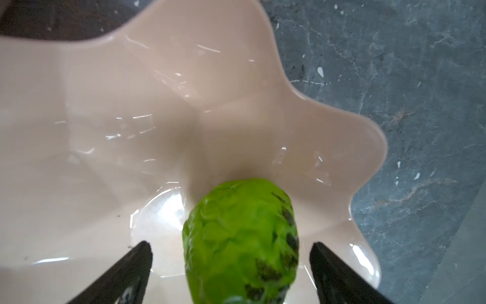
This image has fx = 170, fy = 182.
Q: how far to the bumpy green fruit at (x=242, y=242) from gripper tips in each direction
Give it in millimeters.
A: 5 millimeters right, 21 millimeters up, 12 millimeters back.
